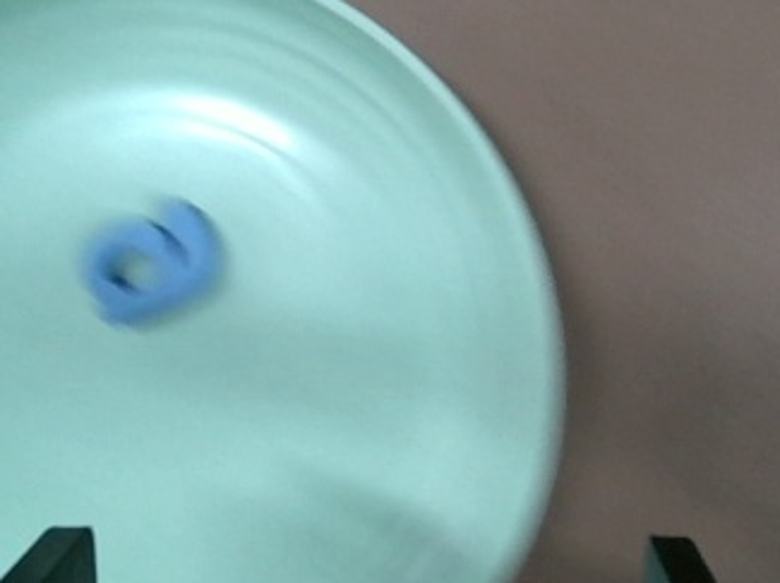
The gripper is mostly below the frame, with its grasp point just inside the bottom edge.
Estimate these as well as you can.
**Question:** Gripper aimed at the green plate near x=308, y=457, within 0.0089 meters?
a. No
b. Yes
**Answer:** a.

